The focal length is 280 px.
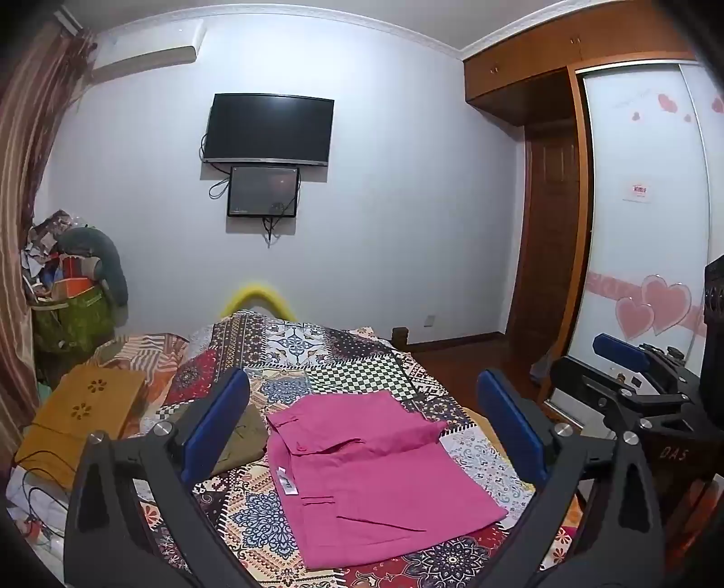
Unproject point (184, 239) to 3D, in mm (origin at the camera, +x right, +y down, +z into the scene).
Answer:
(-1044, -303, 1365)

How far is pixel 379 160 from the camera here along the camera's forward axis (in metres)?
1.652

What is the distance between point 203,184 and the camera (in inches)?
52.38

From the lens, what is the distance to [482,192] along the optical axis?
6.516 ft

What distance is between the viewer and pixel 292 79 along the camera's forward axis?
1315mm

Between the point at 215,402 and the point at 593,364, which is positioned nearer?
the point at 215,402

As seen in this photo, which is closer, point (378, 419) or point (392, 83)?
point (378, 419)

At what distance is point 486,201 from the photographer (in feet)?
6.639

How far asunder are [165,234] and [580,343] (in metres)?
2.381

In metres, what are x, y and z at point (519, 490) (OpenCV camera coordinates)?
(0.273, 0.349, 0.336)

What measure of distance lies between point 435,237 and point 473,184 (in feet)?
1.813

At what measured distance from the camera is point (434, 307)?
2099mm

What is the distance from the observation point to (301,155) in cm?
142.2

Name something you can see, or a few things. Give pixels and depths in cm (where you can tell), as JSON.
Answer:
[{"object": "mustard cloth", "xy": [76, 420]}, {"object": "wardrobe", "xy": [647, 225]}, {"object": "patchwork bedspread", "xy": [362, 358], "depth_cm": 82.2}]

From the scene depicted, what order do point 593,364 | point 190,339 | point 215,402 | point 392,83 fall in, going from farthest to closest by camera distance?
point 392,83 > point 593,364 > point 190,339 > point 215,402

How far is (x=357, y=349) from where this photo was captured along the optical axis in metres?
0.859

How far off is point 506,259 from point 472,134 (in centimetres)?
113.2

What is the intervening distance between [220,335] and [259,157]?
1044 mm
